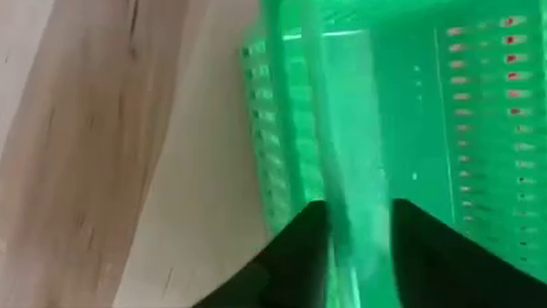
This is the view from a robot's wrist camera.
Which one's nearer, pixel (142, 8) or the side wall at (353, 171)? Pixel (142, 8)
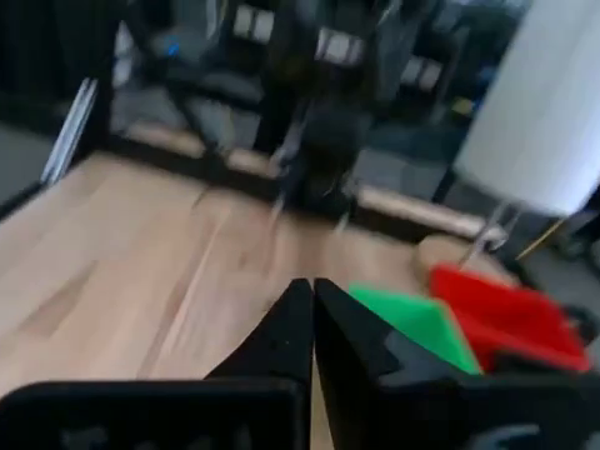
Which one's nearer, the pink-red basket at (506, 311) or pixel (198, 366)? Pixel (198, 366)
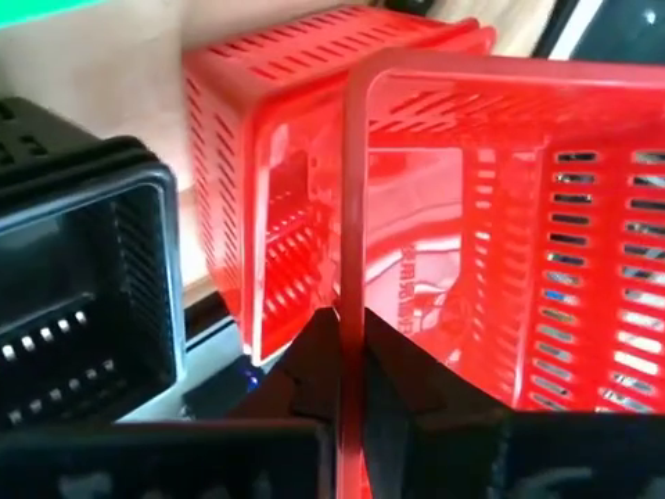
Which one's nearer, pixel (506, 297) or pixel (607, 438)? Pixel (607, 438)
